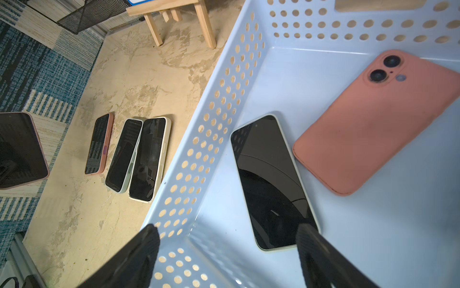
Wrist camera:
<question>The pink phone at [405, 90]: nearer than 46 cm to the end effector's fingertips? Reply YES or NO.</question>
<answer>YES</answer>
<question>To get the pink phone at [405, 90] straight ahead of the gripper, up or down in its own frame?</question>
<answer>up</answer>
